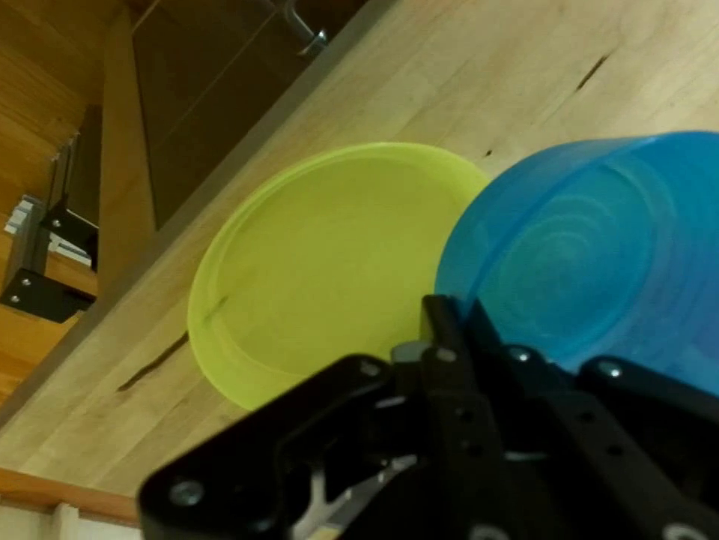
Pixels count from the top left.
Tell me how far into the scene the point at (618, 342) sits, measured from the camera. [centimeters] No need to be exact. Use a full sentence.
The distance between the lens and the point at (618, 342) is 22 centimeters.
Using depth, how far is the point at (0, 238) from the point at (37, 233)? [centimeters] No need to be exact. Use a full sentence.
The vector from the point at (0, 238) to the point at (37, 233) has a length of 20 centimeters.
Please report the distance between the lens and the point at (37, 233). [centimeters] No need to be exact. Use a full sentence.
Measured from the camera, the point at (37, 233) is 99 centimeters away.
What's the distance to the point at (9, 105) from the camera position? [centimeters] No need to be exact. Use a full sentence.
Looking through the camera, the point at (9, 105) is about 99 centimeters away.
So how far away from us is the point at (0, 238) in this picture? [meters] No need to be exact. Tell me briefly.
The point at (0, 238) sits 1.12 meters from the camera.
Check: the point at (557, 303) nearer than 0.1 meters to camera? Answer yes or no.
no
